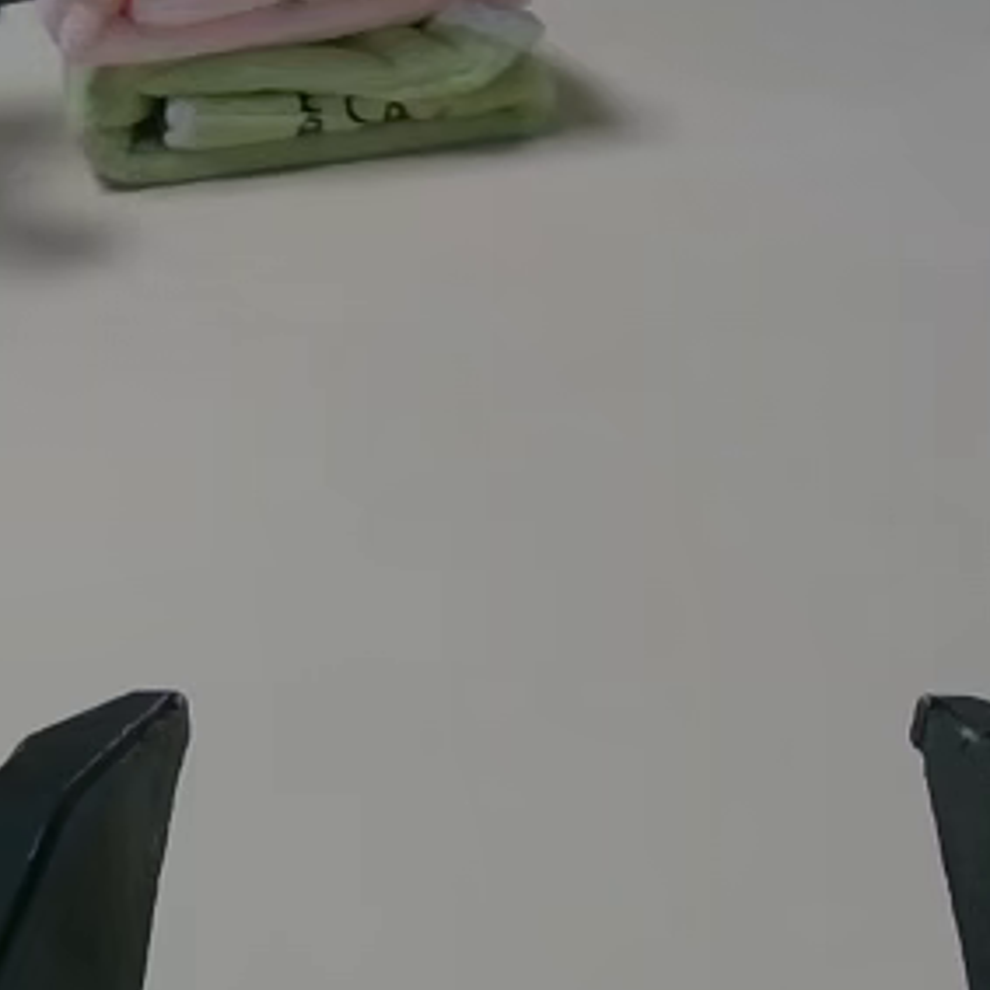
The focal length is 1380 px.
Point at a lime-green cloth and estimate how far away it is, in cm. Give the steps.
Position in the image: (446, 82)
Endpoints: (85, 129), (539, 66)
Apparent size = √((539 − 85)² + (129 − 66)²) = 458 px
True size ≈ 16.8 cm
Depth = focal length × true size / apparent size = 1380 × 16.8 / 458 = 50.6 cm
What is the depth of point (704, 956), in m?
0.23
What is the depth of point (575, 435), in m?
0.36
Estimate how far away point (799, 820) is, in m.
0.25
